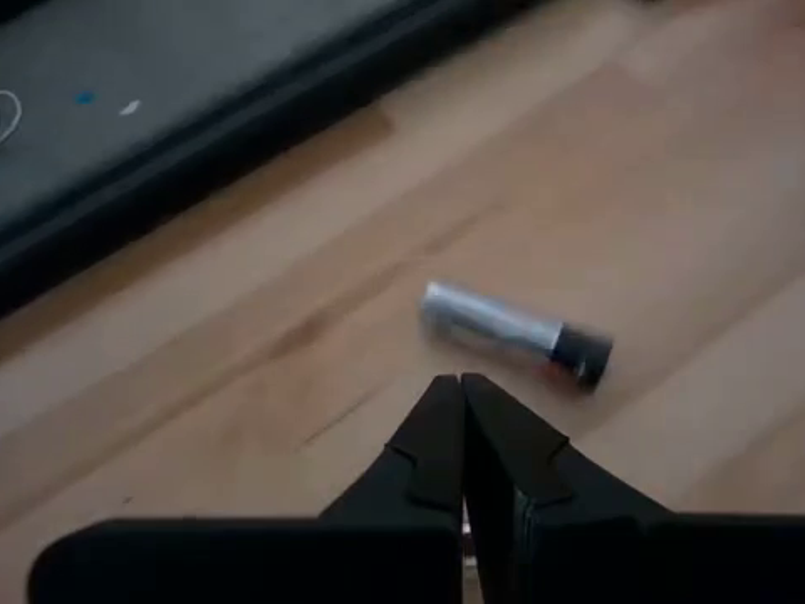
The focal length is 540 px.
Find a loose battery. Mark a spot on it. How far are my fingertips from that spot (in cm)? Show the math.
Where the fingertips would meet: at (451, 401), depth ≈ 11.0 cm
Loose battery: at (515, 333), depth ≈ 13.8 cm
Ahead = object depth - fingertip depth = 13.8 - 11.0 = 2.8 cm
Right of the fingertips ≈ 1.9 cm
Down from the fingertips ≈ -1.2 cm
Straight-line distance = √(ahead² + right² + down²) = √(2.8² + 1.9² + (-1.2)²) = 3.6 cm
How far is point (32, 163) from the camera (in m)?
1.438
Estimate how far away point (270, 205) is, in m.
0.181
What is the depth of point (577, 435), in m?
0.135
